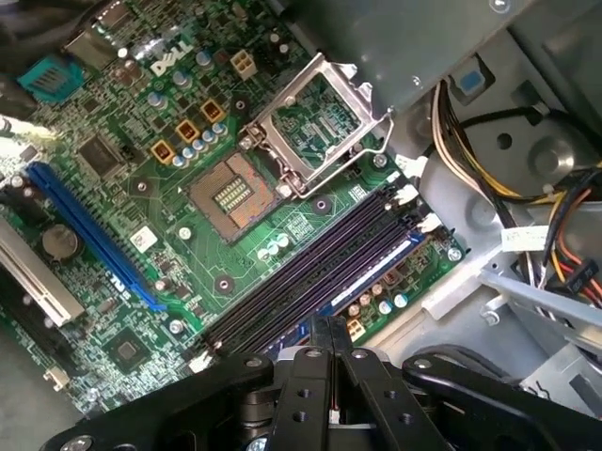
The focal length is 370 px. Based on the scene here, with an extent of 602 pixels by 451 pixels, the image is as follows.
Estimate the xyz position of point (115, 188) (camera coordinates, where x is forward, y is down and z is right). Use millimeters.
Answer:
(218, -25, -110)

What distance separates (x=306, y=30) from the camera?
0.704 feet

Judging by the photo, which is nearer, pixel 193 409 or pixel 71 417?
pixel 193 409

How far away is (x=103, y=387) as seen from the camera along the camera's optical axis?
22.6 cm

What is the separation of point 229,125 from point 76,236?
0.110 meters

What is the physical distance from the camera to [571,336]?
0.182 m

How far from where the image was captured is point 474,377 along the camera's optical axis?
103mm

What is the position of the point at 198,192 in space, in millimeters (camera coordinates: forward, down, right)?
(216, -22, -60)

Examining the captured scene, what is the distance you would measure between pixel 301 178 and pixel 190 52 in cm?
9.8

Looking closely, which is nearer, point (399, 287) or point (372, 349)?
point (372, 349)

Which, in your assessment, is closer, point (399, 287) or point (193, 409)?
point (193, 409)

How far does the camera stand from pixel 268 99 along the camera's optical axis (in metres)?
0.216

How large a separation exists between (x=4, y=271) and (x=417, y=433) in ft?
0.778

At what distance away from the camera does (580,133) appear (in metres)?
0.228

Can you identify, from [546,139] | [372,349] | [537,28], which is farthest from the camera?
[546,139]

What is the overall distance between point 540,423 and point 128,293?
0.213m

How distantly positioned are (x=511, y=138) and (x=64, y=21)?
24.6cm

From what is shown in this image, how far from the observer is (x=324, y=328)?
151 mm

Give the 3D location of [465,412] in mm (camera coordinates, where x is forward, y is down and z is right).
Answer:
(96, 48, 43)

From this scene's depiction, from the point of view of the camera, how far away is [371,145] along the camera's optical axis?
8.34 inches

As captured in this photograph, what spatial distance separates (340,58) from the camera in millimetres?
203

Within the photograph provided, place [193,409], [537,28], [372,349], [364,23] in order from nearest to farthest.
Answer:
[193,409] → [372,349] → [364,23] → [537,28]

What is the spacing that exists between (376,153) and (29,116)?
0.669 ft
